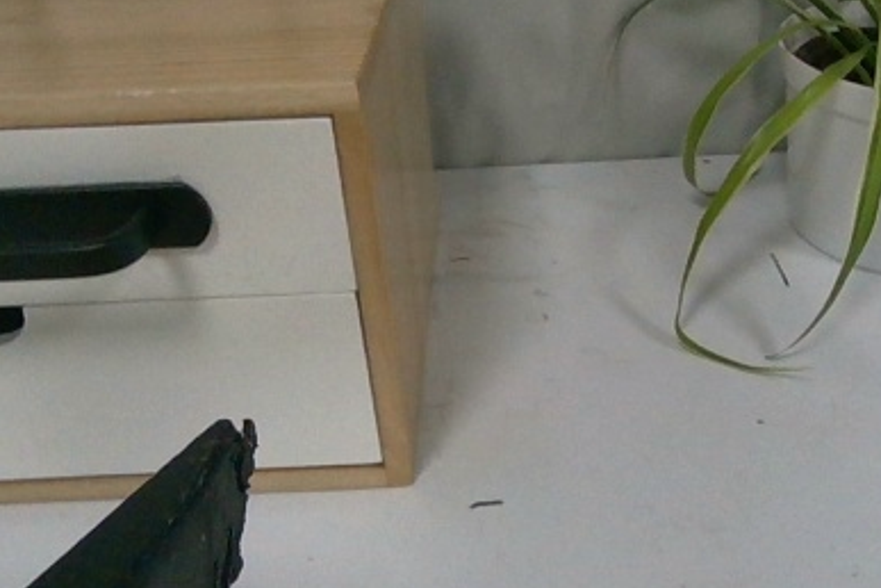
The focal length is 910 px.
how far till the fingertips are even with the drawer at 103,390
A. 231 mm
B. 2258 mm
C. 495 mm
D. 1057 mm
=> A
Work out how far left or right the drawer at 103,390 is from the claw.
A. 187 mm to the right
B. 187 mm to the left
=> B
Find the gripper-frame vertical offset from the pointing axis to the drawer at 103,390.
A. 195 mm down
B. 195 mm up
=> A
